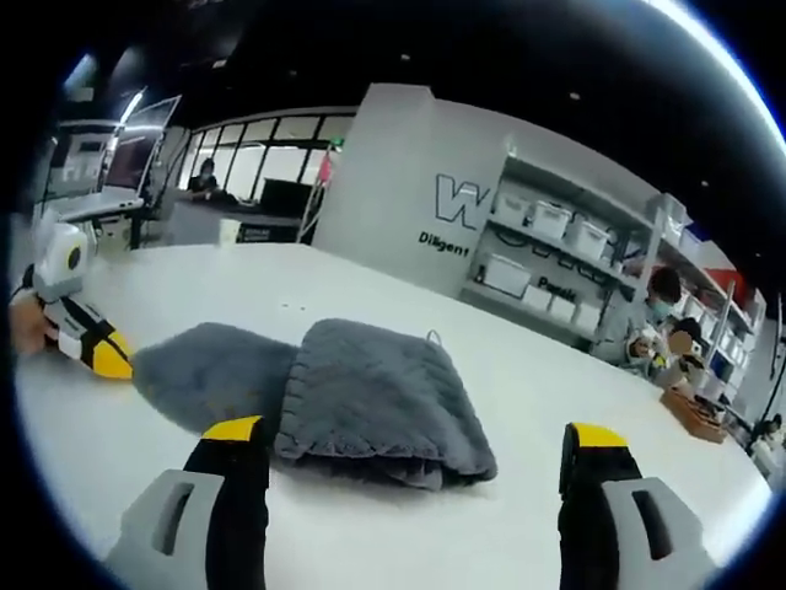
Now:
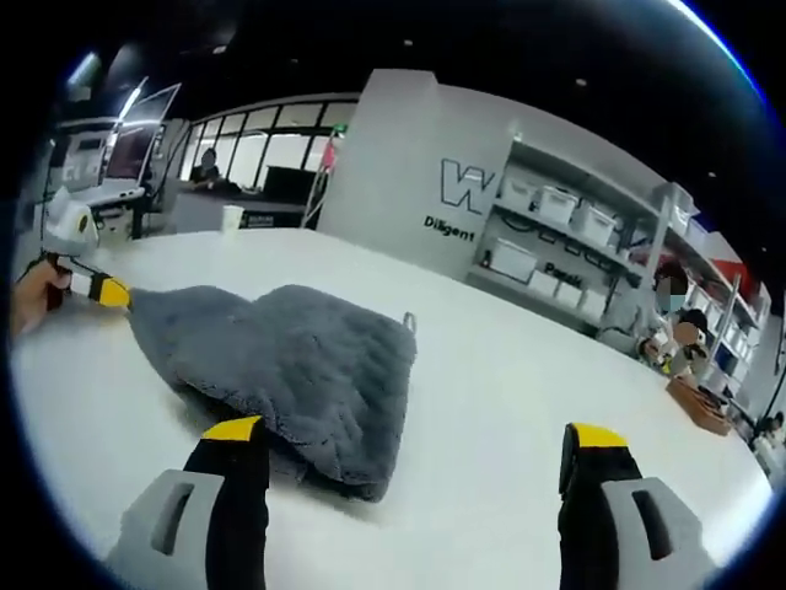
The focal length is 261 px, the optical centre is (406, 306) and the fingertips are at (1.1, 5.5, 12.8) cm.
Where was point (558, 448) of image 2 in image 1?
[557, 451]
